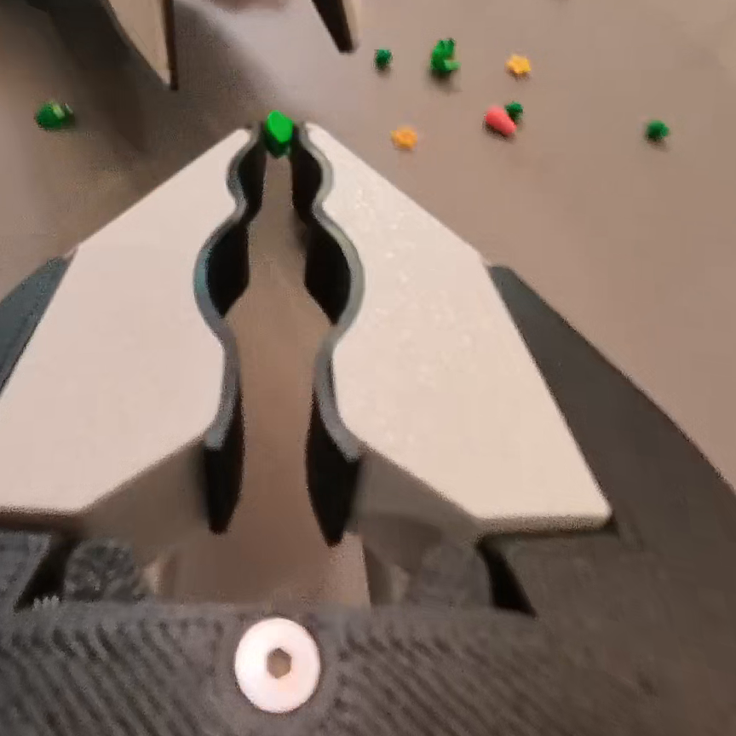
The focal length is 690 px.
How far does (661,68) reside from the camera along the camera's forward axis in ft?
0.937

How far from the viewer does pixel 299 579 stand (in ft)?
0.659

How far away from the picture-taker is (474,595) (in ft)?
0.216

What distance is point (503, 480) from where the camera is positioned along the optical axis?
0.242 ft

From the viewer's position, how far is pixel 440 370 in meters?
0.083

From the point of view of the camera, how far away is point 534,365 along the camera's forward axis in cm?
8.5

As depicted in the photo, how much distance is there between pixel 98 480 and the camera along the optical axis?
0.068 metres

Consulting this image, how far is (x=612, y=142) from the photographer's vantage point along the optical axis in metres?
0.268

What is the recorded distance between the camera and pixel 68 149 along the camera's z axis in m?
0.237
